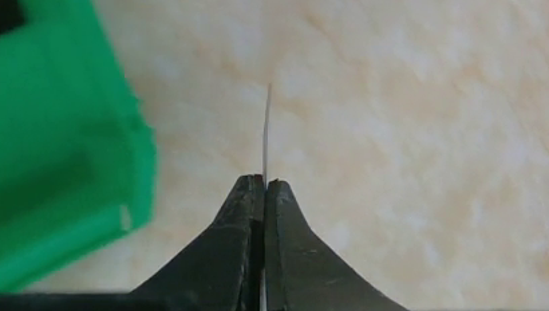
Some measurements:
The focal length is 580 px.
In this picture, how far from the camera is the spot at [70, 168]? In m, please.
Around 0.302 meters.

The spot at [327, 233] vs the spot at [86, 278]: how much deeper into the scene is the first? In m, please.
Around 0.081 meters.

What distance is the spot at [118, 152] from the camera at? In m, please.
Around 0.264 meters.

From this vantage point, how far off is the spot at [114, 288]? In m, please.
Around 0.320 meters.

How far is the spot at [364, 270] from where the picture was taken? In m, please.
Around 0.412 meters.

Depth estimate for the spot at [198, 165], please. In m, please.
Around 0.344 meters.

Judging from the image, how far is the spot at [118, 152] from the spot at [364, 270]? In m, please.
Around 0.216 meters.

